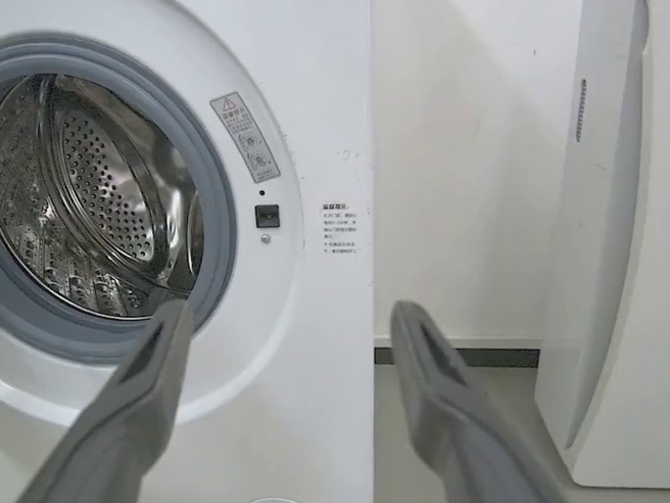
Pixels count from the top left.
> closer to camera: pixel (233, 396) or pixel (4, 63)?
Pixel (4, 63)
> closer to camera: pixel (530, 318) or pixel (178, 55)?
Pixel (178, 55)
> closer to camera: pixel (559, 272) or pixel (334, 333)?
Pixel (334, 333)
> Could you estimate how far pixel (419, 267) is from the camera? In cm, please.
Approximately 100.8 cm
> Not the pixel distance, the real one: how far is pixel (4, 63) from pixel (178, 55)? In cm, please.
Approximately 16.6 cm
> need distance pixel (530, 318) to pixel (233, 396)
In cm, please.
Approximately 70.0 cm
